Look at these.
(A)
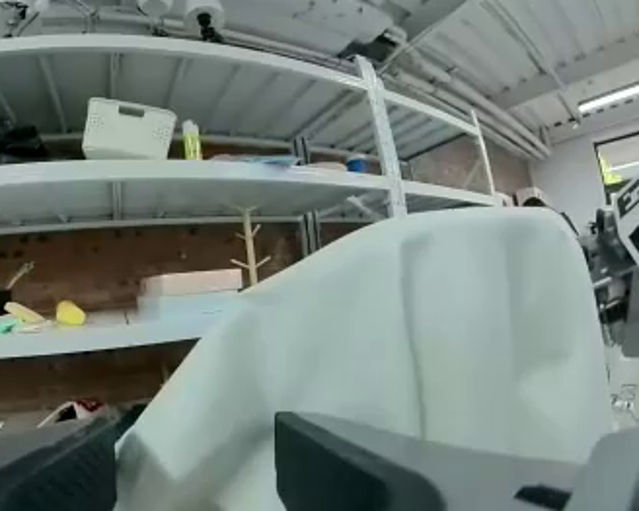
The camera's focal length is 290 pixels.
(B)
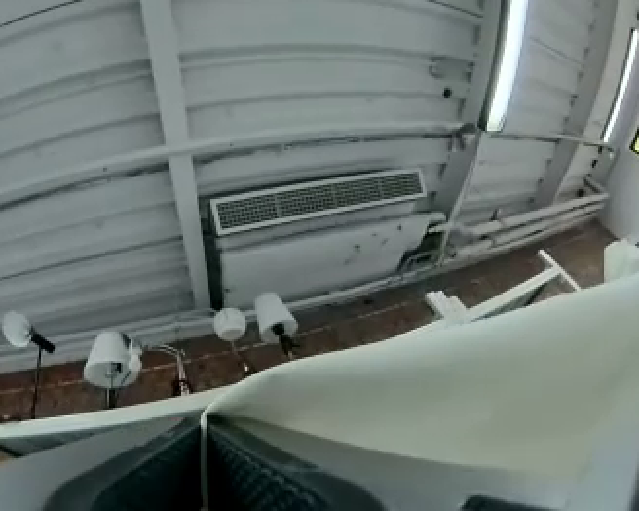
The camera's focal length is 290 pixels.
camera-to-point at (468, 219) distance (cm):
284.3
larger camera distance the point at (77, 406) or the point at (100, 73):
point at (77, 406)
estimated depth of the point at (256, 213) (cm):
137.5
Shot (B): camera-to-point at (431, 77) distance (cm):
170.2
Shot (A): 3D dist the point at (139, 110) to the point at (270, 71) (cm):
53.1
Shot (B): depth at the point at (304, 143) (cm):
158.8
